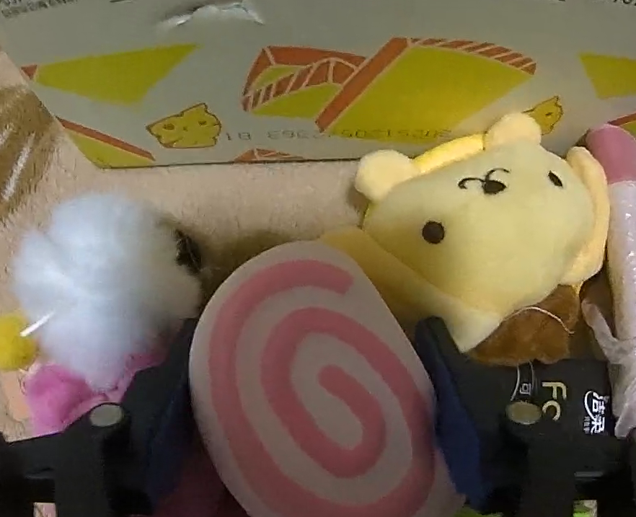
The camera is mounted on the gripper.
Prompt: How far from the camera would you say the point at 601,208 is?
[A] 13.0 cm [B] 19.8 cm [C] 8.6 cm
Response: [A] 13.0 cm

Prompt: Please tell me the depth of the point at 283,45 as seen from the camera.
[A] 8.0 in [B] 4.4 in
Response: [B] 4.4 in

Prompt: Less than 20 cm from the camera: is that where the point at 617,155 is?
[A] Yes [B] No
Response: [A] Yes

